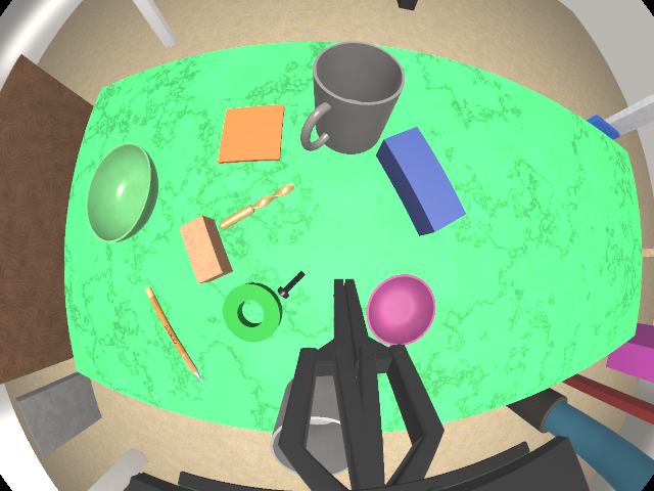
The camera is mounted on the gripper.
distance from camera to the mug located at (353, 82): 26.0 centimetres
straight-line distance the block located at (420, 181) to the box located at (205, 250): 24.6 centimetres
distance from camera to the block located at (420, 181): 25.0 centimetres
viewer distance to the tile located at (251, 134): 29.1 centimetres
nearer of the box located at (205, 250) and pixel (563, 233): the box located at (205, 250)
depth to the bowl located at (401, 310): 28.4 centimetres
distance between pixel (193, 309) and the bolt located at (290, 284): 13.8 centimetres
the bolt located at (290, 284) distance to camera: 27.7 centimetres
